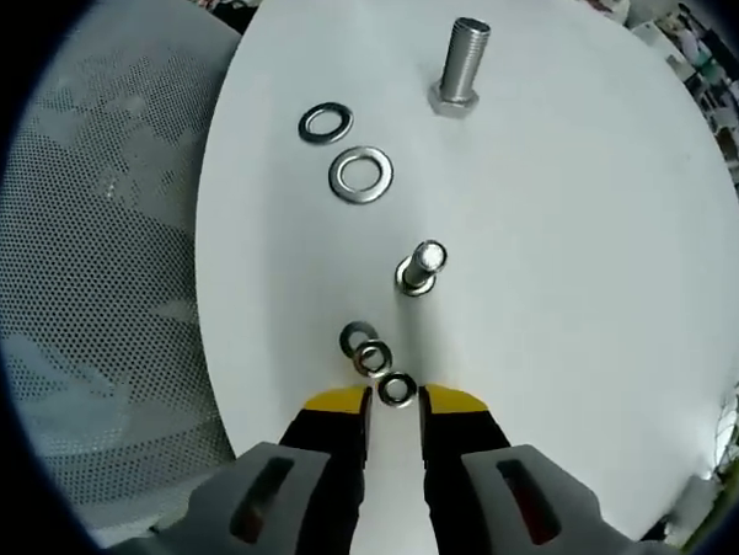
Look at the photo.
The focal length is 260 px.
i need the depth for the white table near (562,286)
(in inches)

I'd estimate 4.9 inches.

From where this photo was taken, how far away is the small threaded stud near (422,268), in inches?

Looks like 3.0 inches.

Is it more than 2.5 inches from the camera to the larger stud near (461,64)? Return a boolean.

True

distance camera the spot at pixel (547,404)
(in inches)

4.6 inches from the camera.

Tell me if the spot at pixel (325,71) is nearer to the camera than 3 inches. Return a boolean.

False

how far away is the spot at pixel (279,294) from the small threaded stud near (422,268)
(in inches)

About 3.5 inches.

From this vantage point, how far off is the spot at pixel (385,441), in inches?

Approximately 4.9 inches.

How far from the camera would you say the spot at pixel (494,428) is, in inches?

Approximately 2.7 inches.

